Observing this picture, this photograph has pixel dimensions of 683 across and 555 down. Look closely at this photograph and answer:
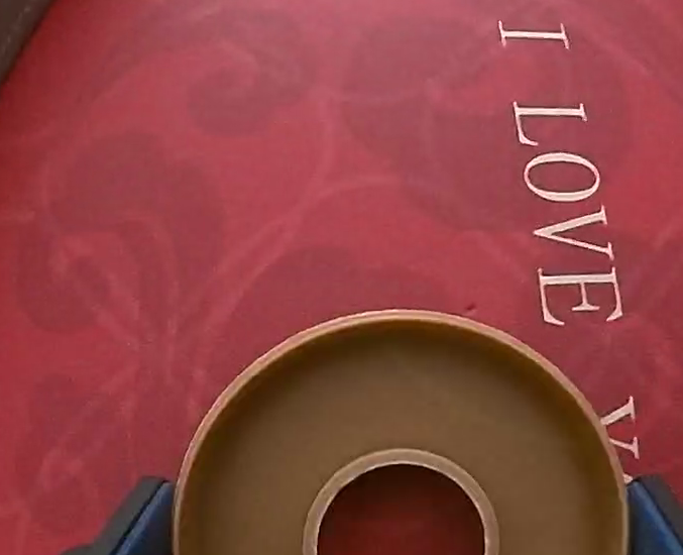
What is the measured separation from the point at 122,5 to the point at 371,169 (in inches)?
3.88

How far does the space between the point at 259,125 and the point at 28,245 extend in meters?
0.07

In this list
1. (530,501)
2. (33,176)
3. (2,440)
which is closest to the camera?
(530,501)

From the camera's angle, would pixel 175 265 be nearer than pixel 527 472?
No

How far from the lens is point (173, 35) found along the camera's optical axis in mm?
161

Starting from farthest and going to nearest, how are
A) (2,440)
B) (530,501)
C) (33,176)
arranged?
1. (33,176)
2. (2,440)
3. (530,501)

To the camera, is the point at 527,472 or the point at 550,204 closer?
the point at 527,472

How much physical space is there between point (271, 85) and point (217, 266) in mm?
49

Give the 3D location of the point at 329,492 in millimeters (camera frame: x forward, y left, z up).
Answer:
(105, 3, -38)

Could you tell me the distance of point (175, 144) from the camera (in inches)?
5.84

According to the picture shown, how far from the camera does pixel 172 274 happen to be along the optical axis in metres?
0.14

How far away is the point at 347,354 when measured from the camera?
11.6 cm

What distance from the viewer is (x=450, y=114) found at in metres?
0.14

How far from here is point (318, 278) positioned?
0.436 feet

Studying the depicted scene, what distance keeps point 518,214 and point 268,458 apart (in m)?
0.07

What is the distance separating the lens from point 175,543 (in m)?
0.10

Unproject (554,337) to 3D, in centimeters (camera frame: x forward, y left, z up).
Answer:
(12.4, -4.4, -1.2)

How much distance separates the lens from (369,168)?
14.1cm

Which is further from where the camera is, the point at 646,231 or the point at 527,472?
the point at 646,231

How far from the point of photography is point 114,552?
8.7 cm

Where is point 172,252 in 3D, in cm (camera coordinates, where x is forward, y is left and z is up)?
(13.8, 3.9, 0.6)

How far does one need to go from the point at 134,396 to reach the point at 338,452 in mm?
48

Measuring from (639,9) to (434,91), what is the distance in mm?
70
